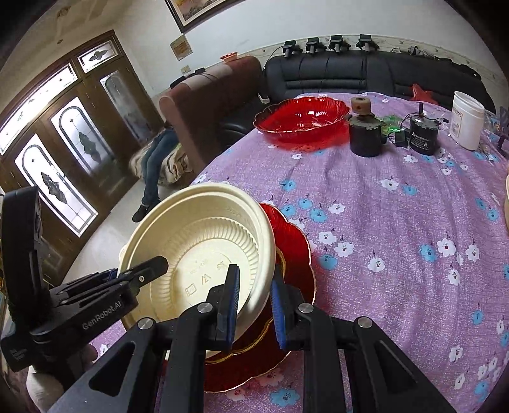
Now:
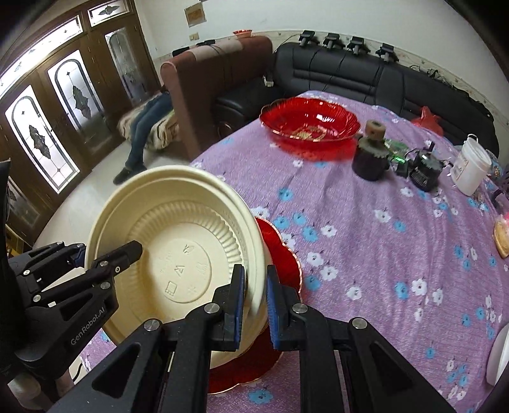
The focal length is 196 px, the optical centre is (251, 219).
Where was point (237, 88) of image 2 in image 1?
[236, 111]
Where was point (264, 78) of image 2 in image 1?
[259, 96]
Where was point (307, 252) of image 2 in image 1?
[318, 232]
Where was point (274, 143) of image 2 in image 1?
[272, 144]
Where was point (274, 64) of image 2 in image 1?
[265, 81]
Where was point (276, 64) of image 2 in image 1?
[267, 80]
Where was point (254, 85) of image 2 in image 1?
[252, 105]
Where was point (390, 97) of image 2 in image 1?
[381, 86]
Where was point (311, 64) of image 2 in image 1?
[300, 73]
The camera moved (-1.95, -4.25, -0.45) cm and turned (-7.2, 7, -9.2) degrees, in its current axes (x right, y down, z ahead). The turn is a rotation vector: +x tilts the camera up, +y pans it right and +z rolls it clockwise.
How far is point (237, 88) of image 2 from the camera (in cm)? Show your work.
Same point in image 1: (236, 111)
Lens distortion: too large to triangulate
Depth by eye ≈ 118.3 cm
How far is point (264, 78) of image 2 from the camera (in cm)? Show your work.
Same point in image 1: (259, 96)
Lens distortion: too large to triangulate
Depth by eye ≈ 125.6 cm
